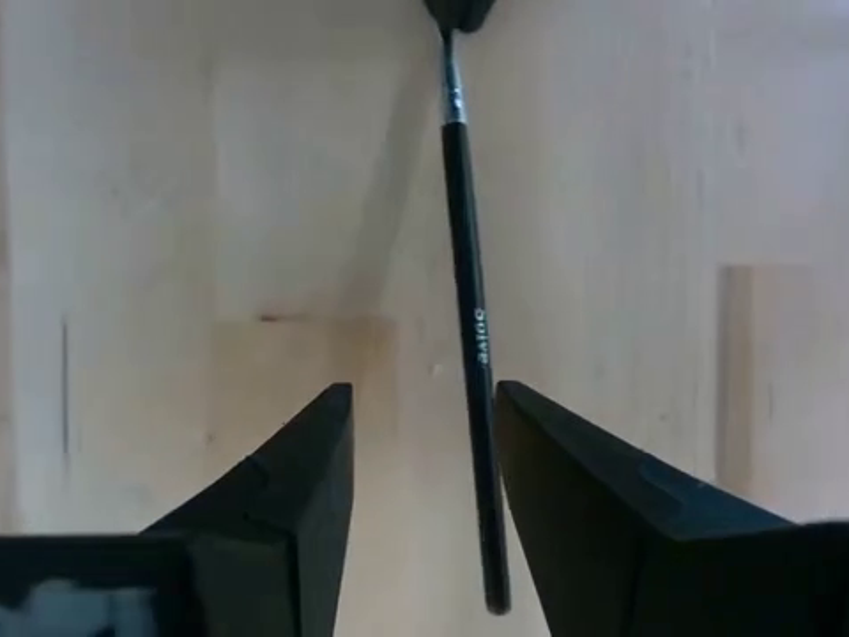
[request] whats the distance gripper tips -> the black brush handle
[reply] It's 0.068 m.
